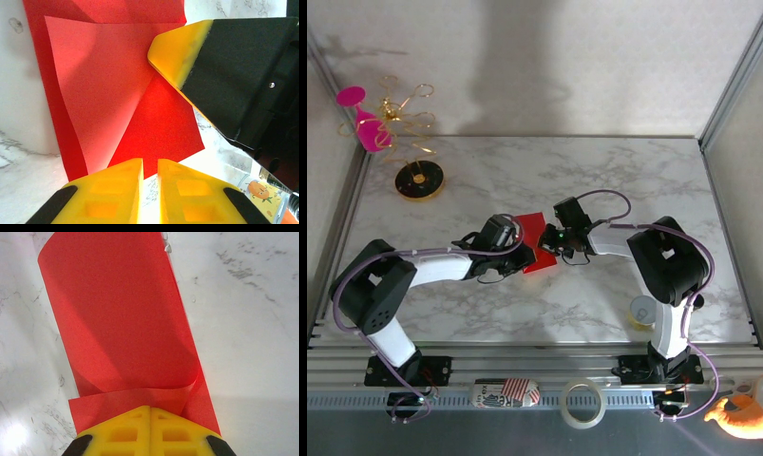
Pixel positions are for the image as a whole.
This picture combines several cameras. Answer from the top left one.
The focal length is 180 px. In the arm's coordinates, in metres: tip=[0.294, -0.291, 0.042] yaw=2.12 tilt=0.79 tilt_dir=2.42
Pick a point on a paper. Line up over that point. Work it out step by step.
Paper: at (107, 89)
Spot straight below the gripper: (120, 148)
Gap right in the image ≈ -0.006 m
Gap up in the image ≈ 0.038 m
Image right, in the arm's axes = (cos(yaw), sin(yaw)) = (cos(2.12), sin(2.12)) = (-0.522, 0.853)
Image up, in the arm's axes = (-sin(yaw), cos(yaw)) = (-0.853, -0.522)
Move = gap right × image right + gap up × image up = -0.006 × (-0.522, 0.853) + 0.038 × (-0.853, -0.522) = (-0.029, -0.025) m
Target = tip + move = (0.294, -0.291) + (-0.029, -0.025) = (0.265, -0.316) m
Distance to move = √((-0.029)² + (-0.025)²) = 0.038 m
Lined up already (within 0.02 m)? 0.038 ≥ 0.02, so no
